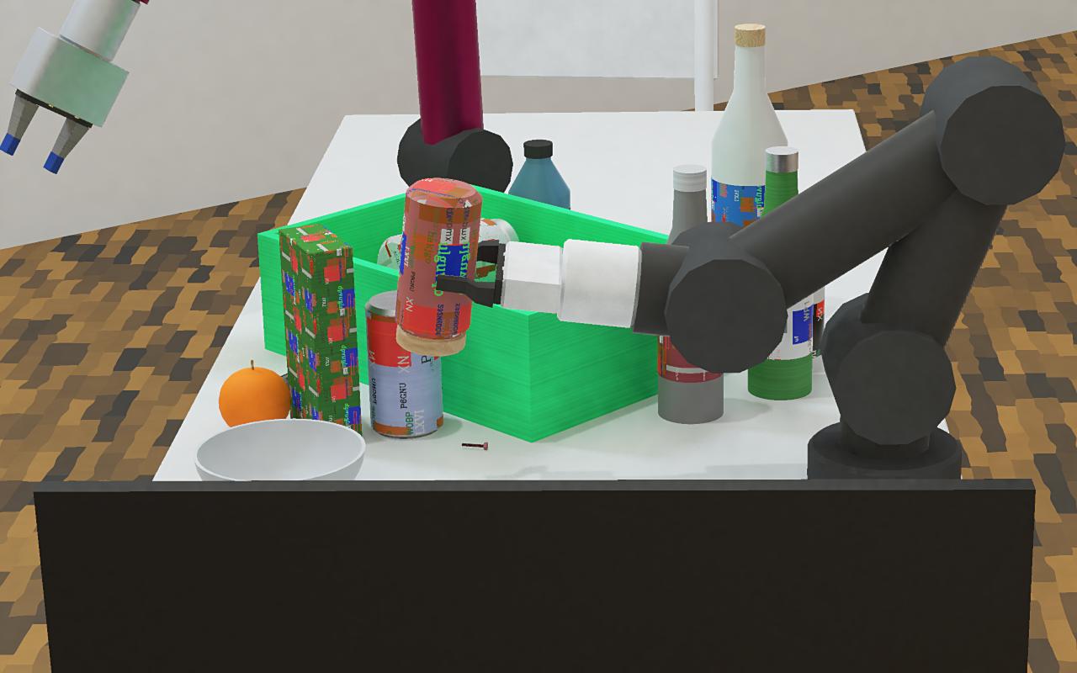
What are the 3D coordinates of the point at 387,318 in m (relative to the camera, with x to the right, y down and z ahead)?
(-0.133, -0.016, 2.129)

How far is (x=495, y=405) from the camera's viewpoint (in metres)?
2.175

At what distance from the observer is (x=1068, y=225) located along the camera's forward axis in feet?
15.849

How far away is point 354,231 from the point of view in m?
2.444

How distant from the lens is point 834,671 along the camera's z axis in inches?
69.25

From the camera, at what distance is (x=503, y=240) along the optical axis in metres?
2.419

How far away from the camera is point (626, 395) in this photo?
2.229m

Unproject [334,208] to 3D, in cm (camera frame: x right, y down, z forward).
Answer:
(-24.4, -15.3, 288.5)

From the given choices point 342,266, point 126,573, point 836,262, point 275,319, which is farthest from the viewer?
point 275,319

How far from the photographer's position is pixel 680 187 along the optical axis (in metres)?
2.132

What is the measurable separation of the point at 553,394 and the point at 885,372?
0.335m

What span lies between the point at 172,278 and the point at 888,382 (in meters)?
2.859

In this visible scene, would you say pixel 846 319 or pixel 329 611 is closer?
pixel 329 611

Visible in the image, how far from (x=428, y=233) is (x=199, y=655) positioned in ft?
1.283

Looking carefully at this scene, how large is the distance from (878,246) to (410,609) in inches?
19.52

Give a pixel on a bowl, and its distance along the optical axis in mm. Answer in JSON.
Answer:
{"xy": [281, 452], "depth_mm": 2084}

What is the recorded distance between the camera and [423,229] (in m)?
1.942

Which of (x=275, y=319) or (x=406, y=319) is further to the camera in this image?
(x=275, y=319)

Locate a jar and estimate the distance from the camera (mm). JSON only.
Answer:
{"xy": [432, 254], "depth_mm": 1947}
